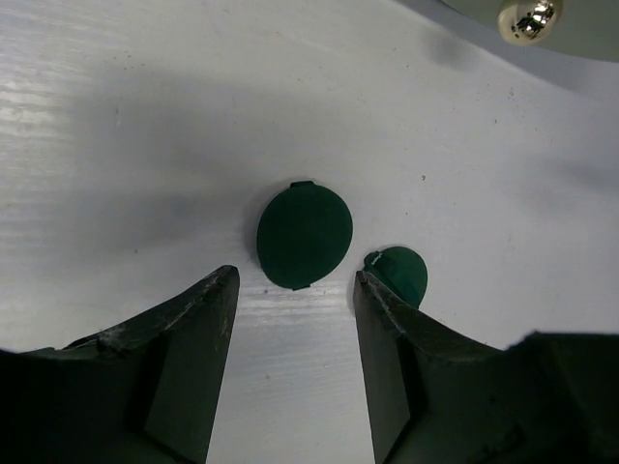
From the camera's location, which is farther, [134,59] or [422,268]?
[422,268]

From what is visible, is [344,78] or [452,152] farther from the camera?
[452,152]

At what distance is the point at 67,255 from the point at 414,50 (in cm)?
18.7

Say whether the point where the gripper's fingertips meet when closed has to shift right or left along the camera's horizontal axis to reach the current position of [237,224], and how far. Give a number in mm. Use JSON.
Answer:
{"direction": "left", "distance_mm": 27}

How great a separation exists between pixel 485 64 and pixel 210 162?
16.9cm

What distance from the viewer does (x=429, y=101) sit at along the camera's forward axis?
207 mm

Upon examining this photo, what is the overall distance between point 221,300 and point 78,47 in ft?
0.333

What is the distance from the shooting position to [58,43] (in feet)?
0.422

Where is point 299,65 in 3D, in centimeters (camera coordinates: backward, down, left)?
(-16.9, -7.6, 0.5)

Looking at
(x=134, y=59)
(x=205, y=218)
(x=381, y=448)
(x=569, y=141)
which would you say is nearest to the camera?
(x=381, y=448)

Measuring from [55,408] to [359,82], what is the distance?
0.577 ft

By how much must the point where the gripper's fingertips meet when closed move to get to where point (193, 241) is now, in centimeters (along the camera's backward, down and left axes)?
(-1.8, -1.4, 4.5)

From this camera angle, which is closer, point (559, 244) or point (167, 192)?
point (167, 192)

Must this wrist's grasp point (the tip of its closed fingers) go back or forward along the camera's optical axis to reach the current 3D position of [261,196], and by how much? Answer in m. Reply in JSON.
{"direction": "forward", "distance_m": 0.027}

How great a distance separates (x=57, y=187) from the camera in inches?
5.47

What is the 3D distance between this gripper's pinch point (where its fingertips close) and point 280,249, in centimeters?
3.5

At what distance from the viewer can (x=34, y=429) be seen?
47 mm

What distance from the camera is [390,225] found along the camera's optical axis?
8.54 inches

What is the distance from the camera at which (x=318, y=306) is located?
208 millimetres

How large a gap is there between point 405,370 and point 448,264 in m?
0.193

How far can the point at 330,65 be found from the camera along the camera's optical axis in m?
0.176

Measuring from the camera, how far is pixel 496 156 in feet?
0.796

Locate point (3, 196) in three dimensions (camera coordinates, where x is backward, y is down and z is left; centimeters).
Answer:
(-13.2, -1.4, 10.8)

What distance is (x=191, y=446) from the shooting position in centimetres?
9.6

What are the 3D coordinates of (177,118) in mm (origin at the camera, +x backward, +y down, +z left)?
(-152, -47, 53)

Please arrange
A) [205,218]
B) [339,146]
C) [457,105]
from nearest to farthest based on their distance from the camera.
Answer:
1. [205,218]
2. [339,146]
3. [457,105]

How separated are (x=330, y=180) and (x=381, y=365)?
4.55 inches
